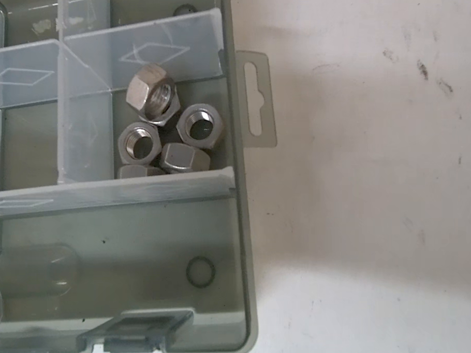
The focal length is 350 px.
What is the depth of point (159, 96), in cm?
18.0
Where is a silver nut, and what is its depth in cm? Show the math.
Pixel: (184, 157)
Edge pixels: (162, 157), (209, 157)
Size in the image = 209 - 162 = 47 px
Physical size ~ 2.5 cm
Depth = focal length * physical size / size in the image = 350 * 2.5 / 47 = 18.6 cm
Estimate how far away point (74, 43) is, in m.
0.158
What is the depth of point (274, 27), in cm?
20.2
